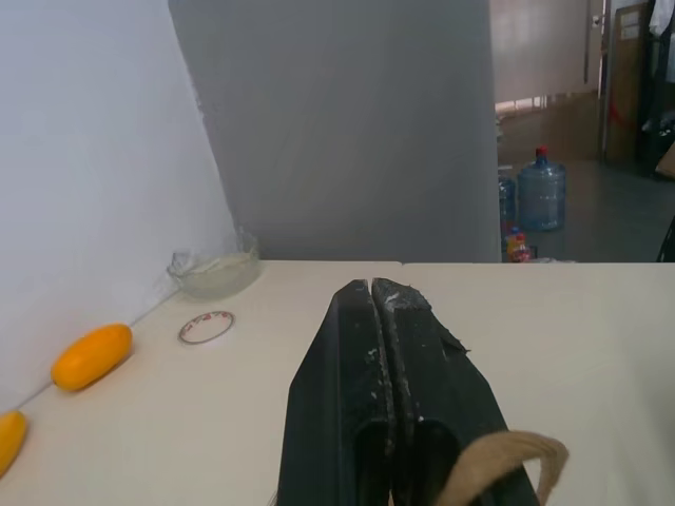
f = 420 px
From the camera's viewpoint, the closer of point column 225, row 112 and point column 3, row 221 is point column 3, row 221.
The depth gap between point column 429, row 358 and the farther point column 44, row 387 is 0.519 m.
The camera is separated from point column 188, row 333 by 0.649 m.
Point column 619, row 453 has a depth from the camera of 0.335 m.
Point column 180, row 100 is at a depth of 0.814 m.
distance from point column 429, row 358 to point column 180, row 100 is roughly 0.873 m
